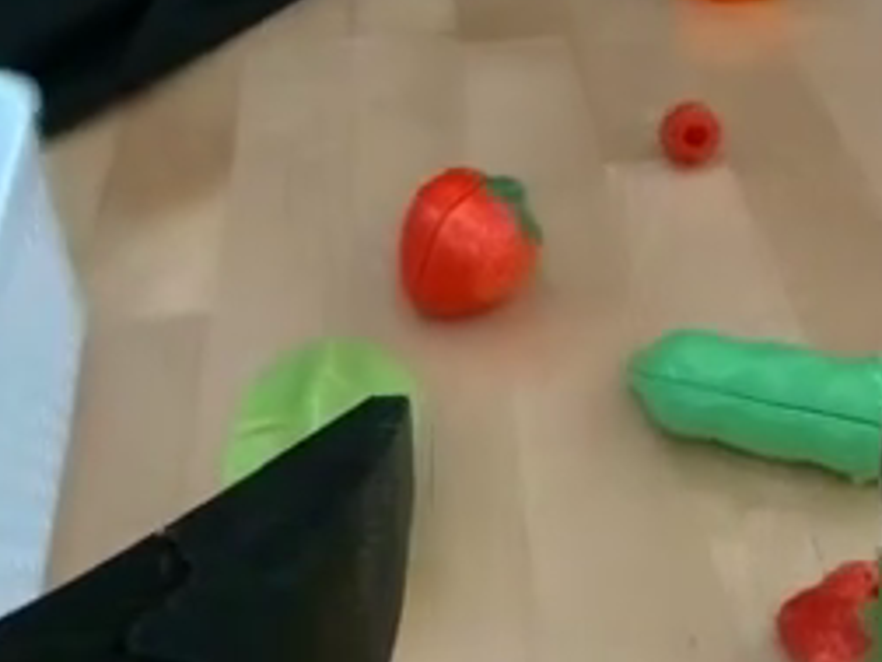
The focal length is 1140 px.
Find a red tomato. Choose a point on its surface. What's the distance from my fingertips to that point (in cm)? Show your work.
Where the fingertips would meet: pixel (658, 447), depth ≈ 11.0 cm
Red tomato: pixel (467, 225), depth ≈ 34.6 cm
Forward = object depth − fingertip depth = 34.6 − 11.0 = 23.6 cm
Right of the fingertips ≈ -3.6 cm
Down from the fingertips ≈ -2.6 cm
Straight-line distance = √(forward² + right² + down²) = √(23.6² + (-3.6)² + (-2.6)²) = 24.0 cm
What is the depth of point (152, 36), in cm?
48.3
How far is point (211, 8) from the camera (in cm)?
50.6
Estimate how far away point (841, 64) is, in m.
0.483
